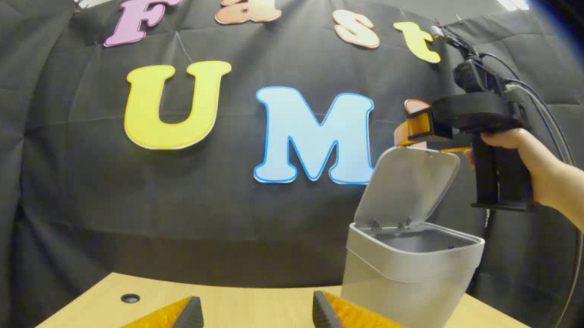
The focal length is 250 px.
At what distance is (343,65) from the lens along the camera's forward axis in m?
0.84

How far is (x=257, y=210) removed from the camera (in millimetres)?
707

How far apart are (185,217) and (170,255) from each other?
14.9cm

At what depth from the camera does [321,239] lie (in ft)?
2.46

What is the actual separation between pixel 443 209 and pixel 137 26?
1.51 metres

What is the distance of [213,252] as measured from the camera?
2.154 ft

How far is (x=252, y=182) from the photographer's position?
710 millimetres

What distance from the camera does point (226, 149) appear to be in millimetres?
697

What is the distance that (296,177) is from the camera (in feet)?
2.45

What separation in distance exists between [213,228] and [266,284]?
279 mm

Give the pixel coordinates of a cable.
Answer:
[557, 133]

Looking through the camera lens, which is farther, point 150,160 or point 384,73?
point 384,73

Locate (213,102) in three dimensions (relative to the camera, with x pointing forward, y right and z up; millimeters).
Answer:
(696, -232, 223)

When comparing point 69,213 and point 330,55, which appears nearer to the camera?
point 69,213

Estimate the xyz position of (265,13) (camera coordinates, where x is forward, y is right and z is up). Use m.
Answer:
(0.794, -0.069, 0.692)

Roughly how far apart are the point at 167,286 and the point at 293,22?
3.810 ft

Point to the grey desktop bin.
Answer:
(410, 276)

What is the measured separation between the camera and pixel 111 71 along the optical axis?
2.023ft

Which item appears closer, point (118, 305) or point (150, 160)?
point (118, 305)
